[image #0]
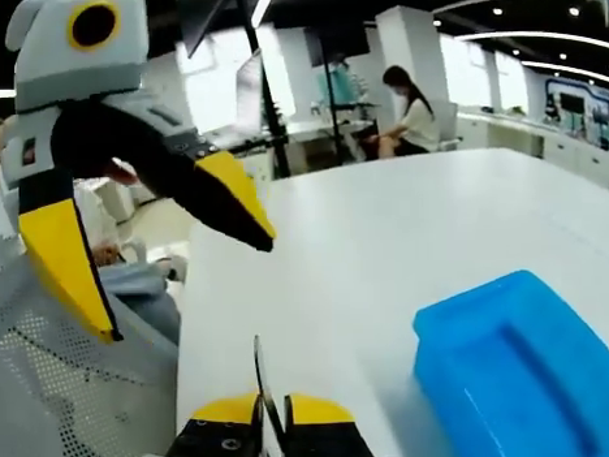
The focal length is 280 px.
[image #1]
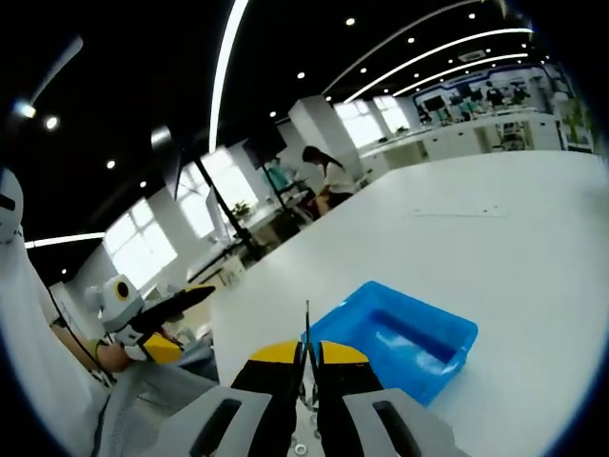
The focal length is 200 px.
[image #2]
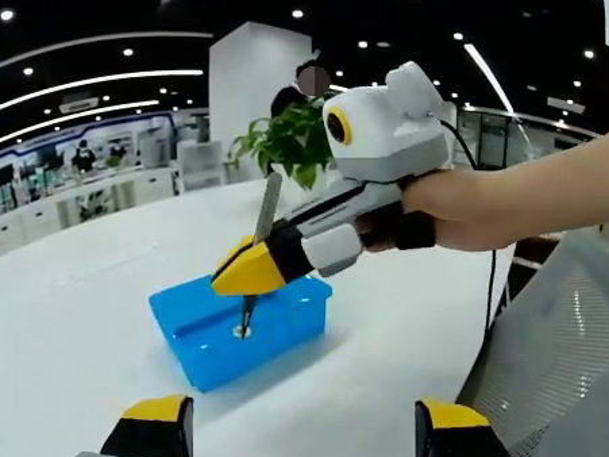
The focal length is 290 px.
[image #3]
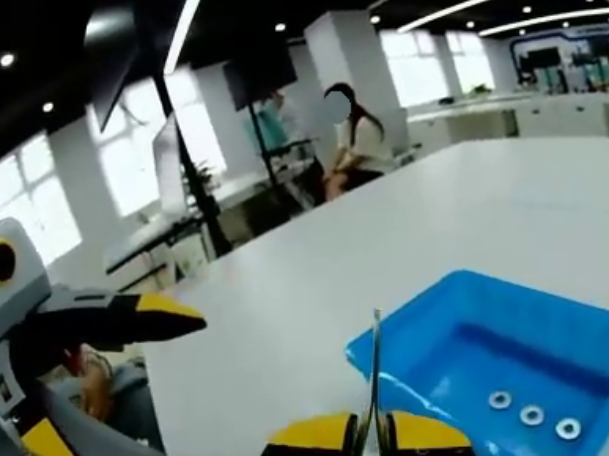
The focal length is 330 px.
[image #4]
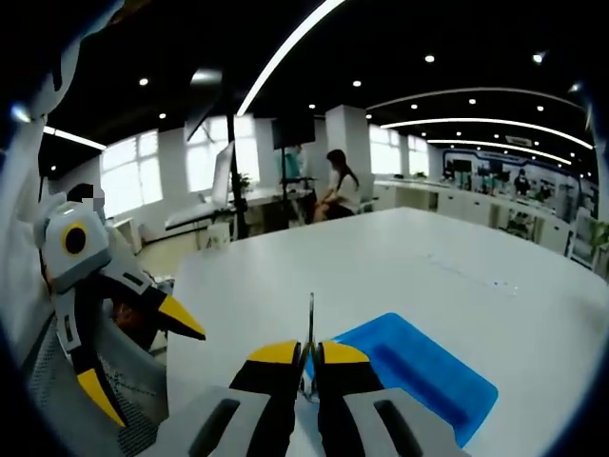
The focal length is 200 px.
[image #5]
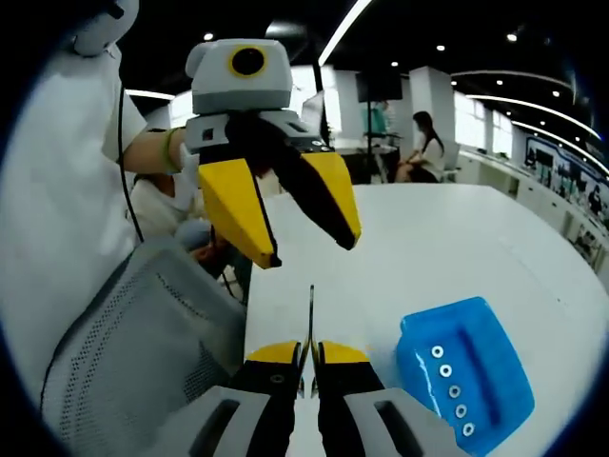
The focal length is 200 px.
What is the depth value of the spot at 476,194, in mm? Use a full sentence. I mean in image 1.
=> The camera depth at the spot at 476,194 is 372 mm.
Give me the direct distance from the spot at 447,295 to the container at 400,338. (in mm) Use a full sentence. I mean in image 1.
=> Measured in 3D, the distance from the spot at 447,295 to the container at 400,338 is 91 mm.
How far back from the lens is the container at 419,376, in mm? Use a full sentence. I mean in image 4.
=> The camera is separated from the container at 419,376 by 161 mm.
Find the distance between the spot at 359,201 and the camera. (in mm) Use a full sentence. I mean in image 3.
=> The spot at 359,201 appears at a camera distance of 770 mm.
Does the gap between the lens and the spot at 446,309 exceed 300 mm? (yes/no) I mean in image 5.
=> no
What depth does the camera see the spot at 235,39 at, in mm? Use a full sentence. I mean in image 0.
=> The spot at 235,39 sits 3405 mm from the camera.
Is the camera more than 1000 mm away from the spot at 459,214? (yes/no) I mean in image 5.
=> no
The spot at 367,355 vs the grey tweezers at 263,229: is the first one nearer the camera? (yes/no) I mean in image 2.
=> no
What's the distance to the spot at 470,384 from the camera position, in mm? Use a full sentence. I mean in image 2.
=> Measured from the camera, the spot at 470,384 is 210 mm away.
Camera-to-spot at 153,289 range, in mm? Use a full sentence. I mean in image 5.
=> Looking through the camera, the spot at 153,289 is about 160 mm away.
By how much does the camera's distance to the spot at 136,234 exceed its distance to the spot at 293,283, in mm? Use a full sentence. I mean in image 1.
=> The range offset of the spot at 136,234 beyond the spot at 293,283 is 2684 mm.
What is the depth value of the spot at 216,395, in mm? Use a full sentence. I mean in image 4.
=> Along the camera's viewing axis, the spot at 216,395 is 47 mm out.
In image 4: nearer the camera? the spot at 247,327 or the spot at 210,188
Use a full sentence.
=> Checking the spot at 247,327 against the spot at 210,188, the one with less depth is the spot at 247,327.
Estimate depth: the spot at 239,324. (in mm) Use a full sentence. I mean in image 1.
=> The camera depth at the spot at 239,324 is 430 mm.
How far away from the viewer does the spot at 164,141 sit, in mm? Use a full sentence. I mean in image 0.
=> The estimated depth of the spot at 164,141 from the camera is 104 mm.
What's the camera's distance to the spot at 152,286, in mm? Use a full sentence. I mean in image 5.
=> The spot at 152,286 sits 160 mm from the camera.
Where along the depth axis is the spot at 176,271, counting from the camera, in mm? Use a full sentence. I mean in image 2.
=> The distance between the lens and the spot at 176,271 is 451 mm.
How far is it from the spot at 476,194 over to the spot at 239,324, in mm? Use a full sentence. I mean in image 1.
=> Measured in 3D, the distance from the spot at 476,194 to the spot at 239,324 is 680 mm.
